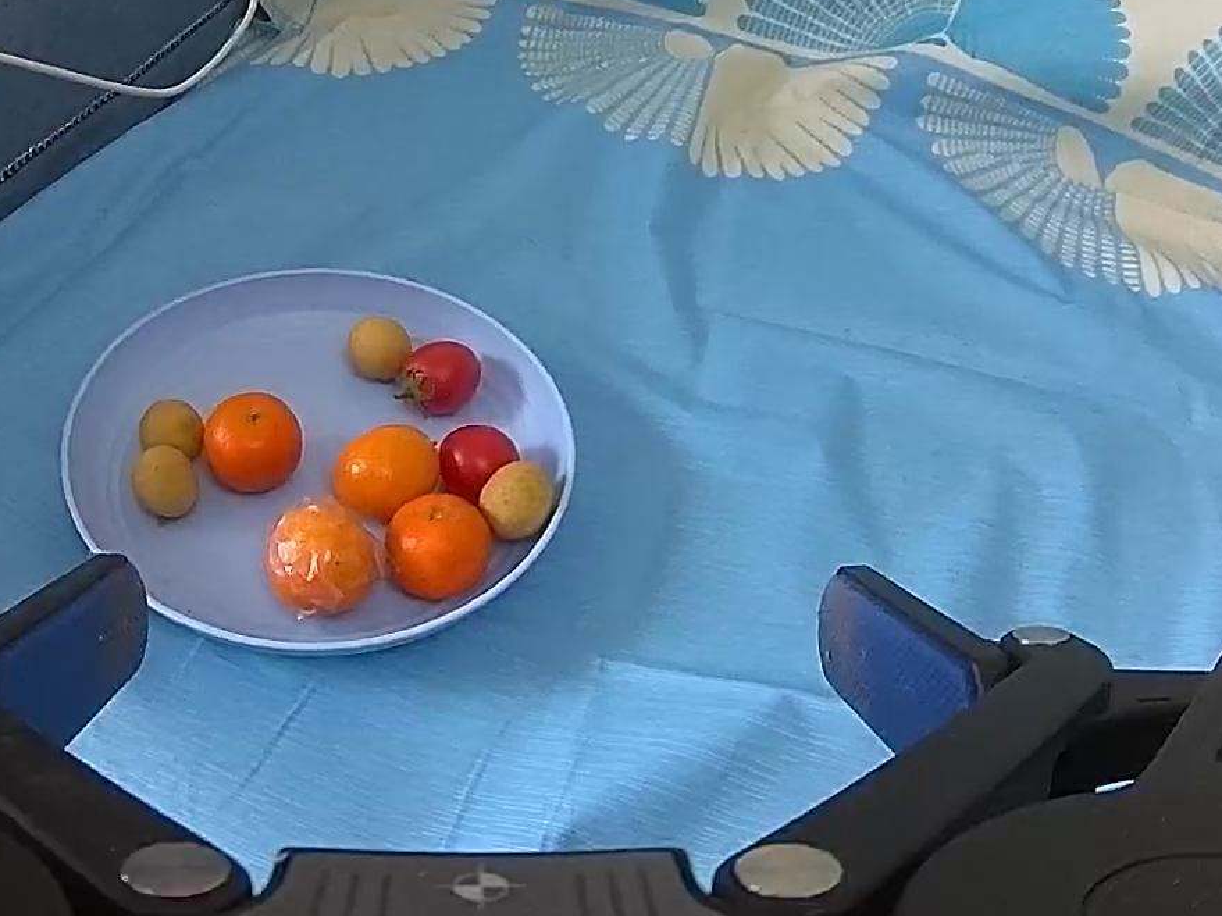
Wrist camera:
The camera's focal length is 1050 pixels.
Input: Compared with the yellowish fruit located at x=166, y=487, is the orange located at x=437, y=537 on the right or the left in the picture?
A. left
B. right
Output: B
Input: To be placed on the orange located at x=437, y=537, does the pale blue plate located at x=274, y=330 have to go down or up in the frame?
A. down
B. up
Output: A
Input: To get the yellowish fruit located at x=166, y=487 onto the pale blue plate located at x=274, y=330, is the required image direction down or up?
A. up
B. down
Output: A
